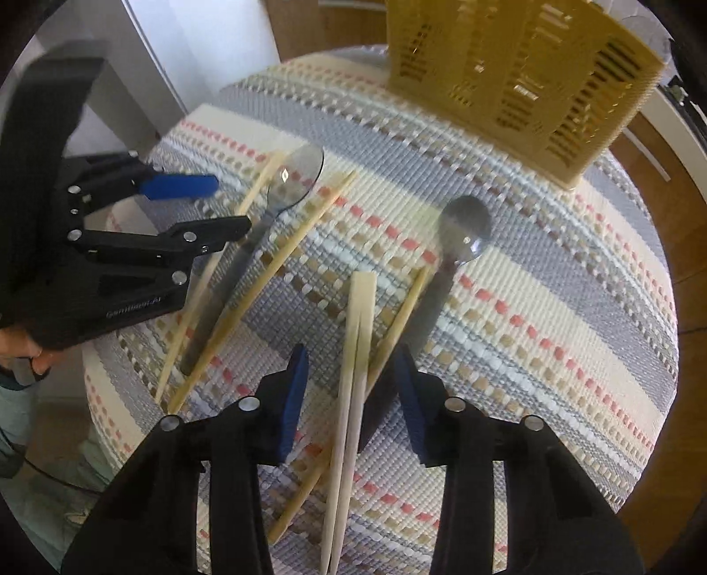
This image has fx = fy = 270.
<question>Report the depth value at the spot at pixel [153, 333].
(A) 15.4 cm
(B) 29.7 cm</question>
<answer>(A)</answer>
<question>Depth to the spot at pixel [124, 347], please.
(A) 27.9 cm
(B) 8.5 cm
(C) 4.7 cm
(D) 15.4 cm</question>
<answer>(D)</answer>
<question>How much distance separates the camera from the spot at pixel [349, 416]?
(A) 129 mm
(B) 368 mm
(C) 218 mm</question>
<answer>(A)</answer>
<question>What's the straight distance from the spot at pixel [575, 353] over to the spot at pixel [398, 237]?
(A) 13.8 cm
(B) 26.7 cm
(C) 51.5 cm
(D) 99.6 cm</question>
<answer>(A)</answer>
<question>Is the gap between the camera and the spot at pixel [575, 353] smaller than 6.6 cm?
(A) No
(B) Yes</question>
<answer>(A)</answer>
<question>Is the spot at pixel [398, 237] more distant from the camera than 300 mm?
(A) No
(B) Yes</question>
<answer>(A)</answer>
